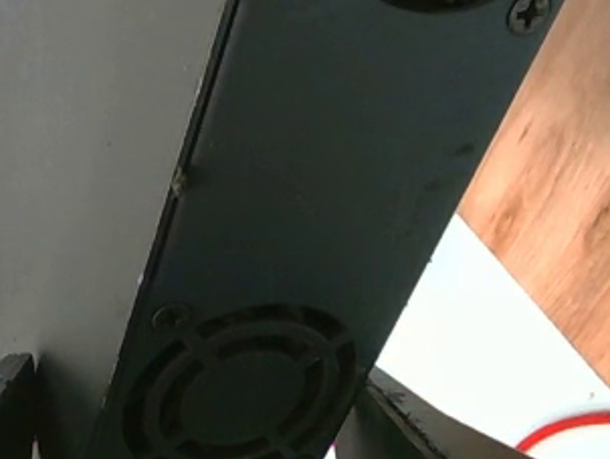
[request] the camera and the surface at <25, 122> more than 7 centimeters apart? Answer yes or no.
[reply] Yes
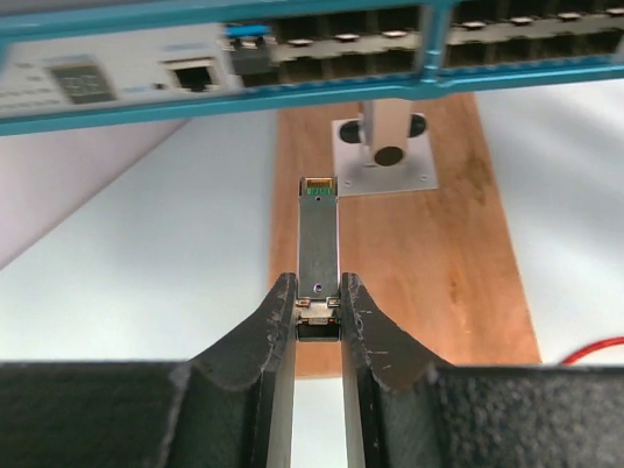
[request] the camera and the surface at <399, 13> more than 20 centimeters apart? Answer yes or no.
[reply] No
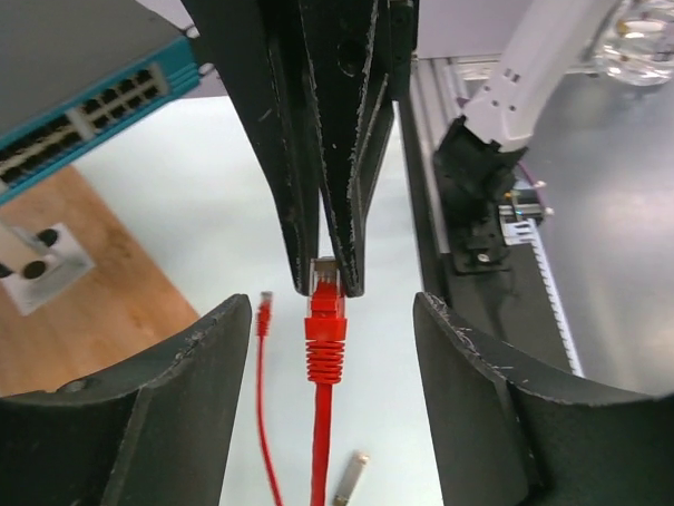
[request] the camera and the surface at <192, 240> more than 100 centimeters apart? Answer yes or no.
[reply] No
